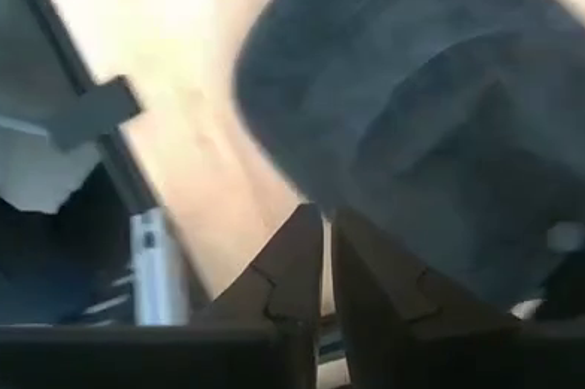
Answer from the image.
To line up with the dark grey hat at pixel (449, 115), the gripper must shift right.
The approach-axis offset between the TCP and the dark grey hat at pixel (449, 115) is 12.1 cm.
